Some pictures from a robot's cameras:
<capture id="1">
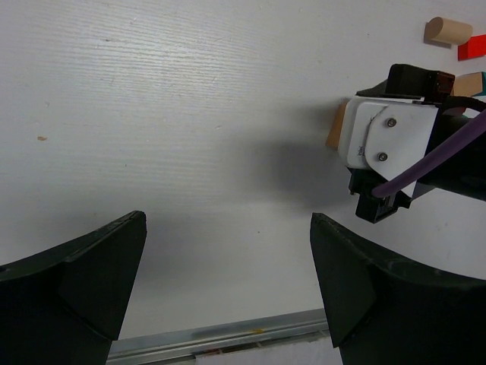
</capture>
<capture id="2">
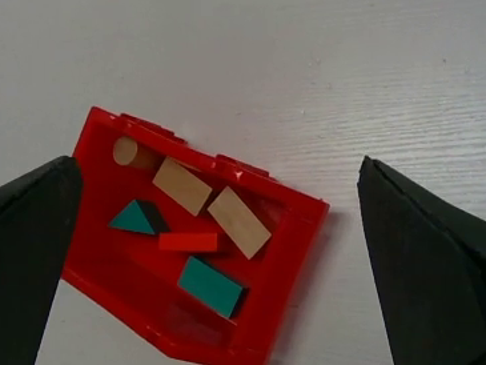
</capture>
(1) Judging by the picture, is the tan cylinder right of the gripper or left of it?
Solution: Left.
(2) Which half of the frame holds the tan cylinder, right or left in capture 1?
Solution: Right.
